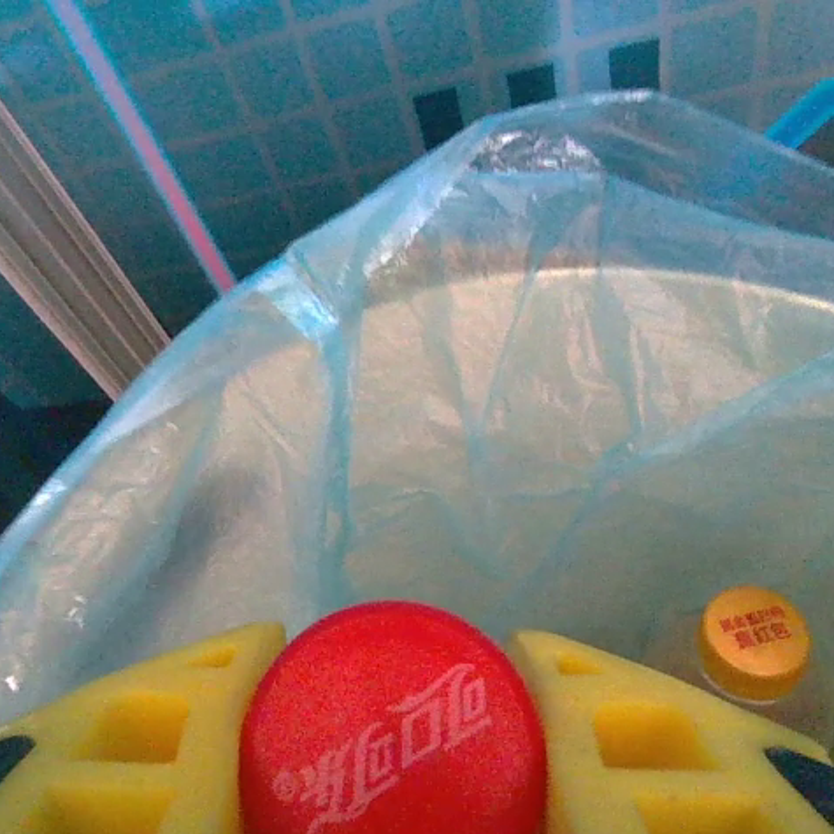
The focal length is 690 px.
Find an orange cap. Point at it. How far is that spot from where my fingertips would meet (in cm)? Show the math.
Where the fingertips would meet: at (393, 671), depth ≈ 9.3 cm
Orange cap: at (754, 632), depth ≈ 20.1 cm
Forward = object depth - fingertip depth = 20.1 - 9.3 = 10.8 cm
Right of the fingertips ≈ 10.9 cm
Down from the fingertips ≈ 2.9 cm
Straight-line distance = √(forward² + right² + down²) = √(10.8² + 10.9² + 2.9²) = 15.6 cm
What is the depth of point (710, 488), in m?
0.191
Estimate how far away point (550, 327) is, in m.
0.195
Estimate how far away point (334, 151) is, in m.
0.338
